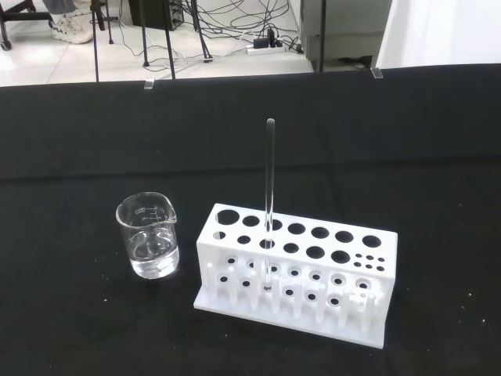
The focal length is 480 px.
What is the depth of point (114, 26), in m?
3.12
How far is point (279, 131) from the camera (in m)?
0.89
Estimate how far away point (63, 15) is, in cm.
295.8
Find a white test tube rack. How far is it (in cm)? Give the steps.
Pixel: (301, 270)
Endpoints: (198, 258), (392, 291)
Apparent size = √((392 - 198)² + (291 - 258)²) = 197 px
Actual size ≈ 22.7 cm
Depth = focal length · actual size / apparent size = 480 · 22.7 / 197 = 55.3 cm
